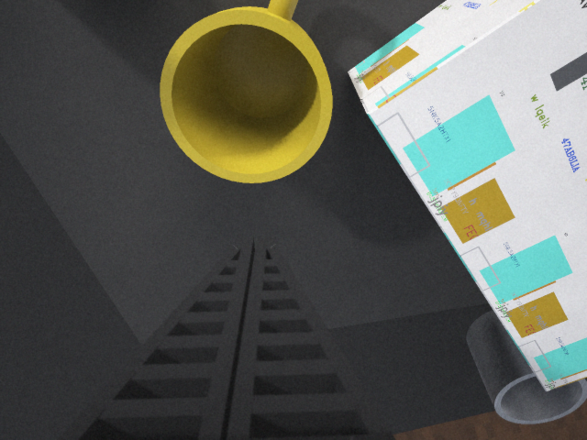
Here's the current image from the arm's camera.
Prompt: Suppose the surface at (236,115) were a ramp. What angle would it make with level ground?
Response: 81°

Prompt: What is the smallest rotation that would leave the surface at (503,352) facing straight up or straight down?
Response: 89°

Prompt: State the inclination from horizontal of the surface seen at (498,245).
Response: 0°

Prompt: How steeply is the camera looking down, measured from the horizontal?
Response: 58°

